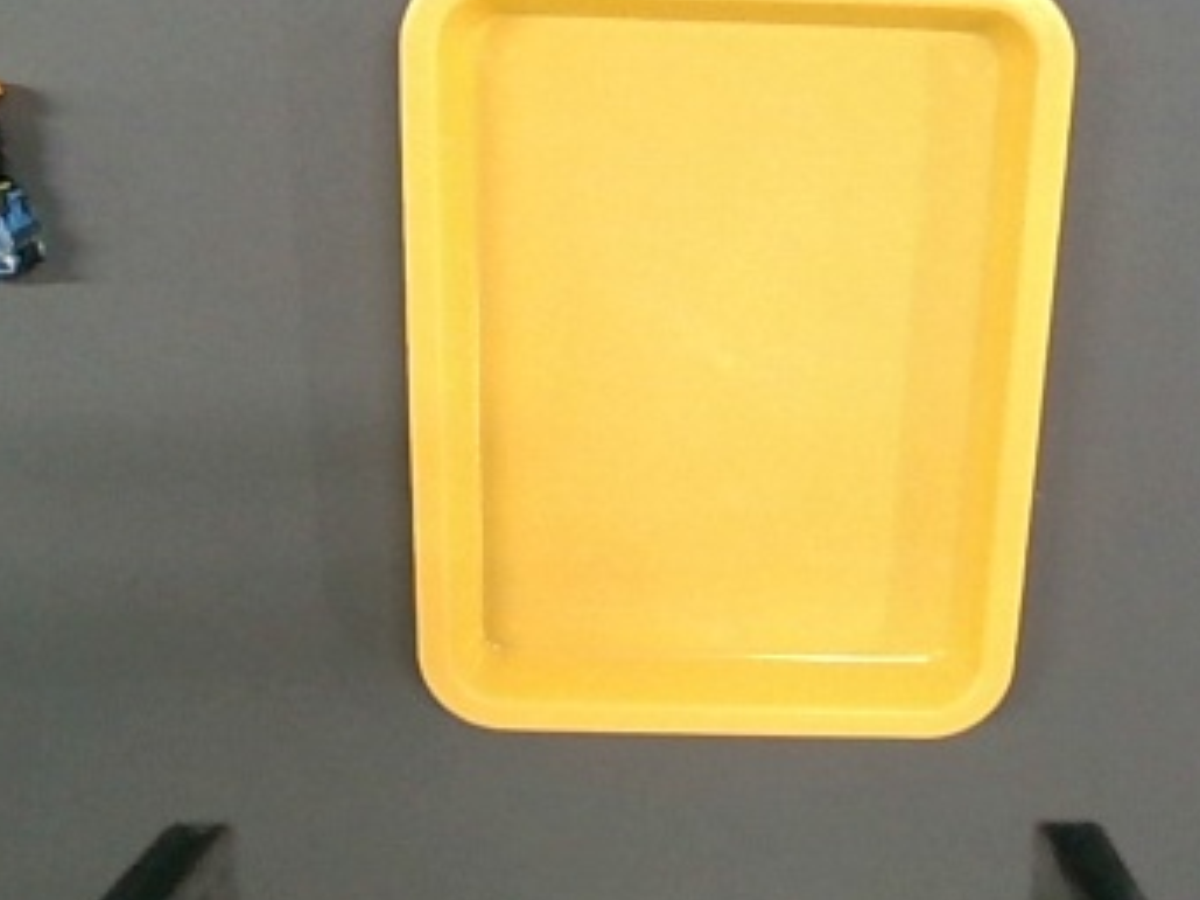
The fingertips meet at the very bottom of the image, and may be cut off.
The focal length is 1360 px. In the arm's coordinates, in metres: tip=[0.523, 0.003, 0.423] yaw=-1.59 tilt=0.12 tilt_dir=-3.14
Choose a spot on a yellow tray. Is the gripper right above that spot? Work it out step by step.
Yellow tray: pixel (732, 211)
Spot straight below the gripper: (660, 297)
Error right in the picture ~ 0.032 m
Error up in the picture ~ 0.037 m
Picture right, in the arm's axes = (cos(yaw), sin(yaw)) = (cos(-1.59), sin(-1.59)) = (-0.019, -1.000)
Picture up, in the arm's axes = (-sin(yaw), cos(yaw)) = (1.000, -0.019)
Move = error right * picture right + error up * picture up = 0.032 * (-0.019, -1.000) + 0.037 * (1.000, -0.019) = (0.036, -0.033) m
New position = tip + move = (0.523, 0.003) + (0.036, -0.033) = (0.559, -0.030) m
Length of the move = sqrt(0.036**2 + (-0.033)**2) = 0.049 m
Lined up (within 0.02 m)? 0.049 >= 0.02, so no
